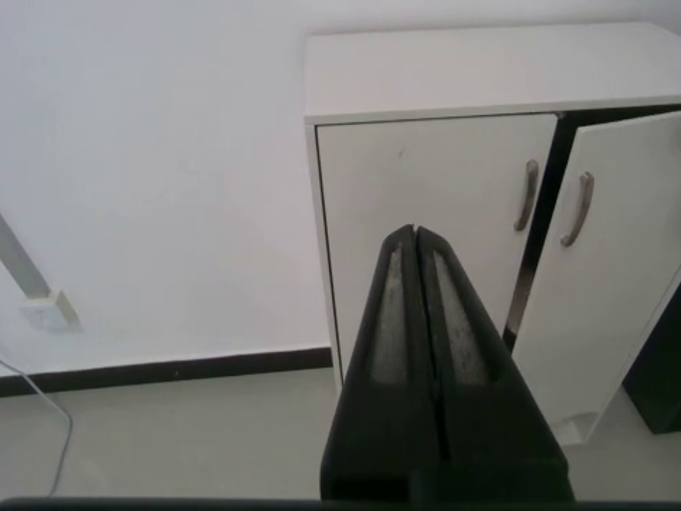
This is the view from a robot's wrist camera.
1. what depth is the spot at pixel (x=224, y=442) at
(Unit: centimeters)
117.3
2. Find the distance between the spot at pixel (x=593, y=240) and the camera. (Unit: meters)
0.652
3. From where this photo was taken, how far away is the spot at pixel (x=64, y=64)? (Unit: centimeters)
77.4
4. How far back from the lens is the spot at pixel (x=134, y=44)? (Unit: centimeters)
75.8
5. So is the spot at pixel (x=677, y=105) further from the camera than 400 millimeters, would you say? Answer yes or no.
yes
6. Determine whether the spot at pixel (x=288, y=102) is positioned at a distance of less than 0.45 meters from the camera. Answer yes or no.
no
